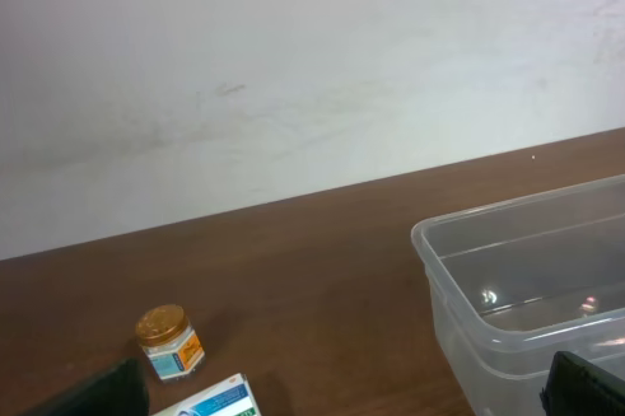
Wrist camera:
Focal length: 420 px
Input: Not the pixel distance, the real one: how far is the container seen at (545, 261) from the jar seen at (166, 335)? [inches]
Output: 12.0 inches
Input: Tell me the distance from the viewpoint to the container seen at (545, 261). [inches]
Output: 13.2 inches
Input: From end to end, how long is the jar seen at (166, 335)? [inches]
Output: 2.3 inches
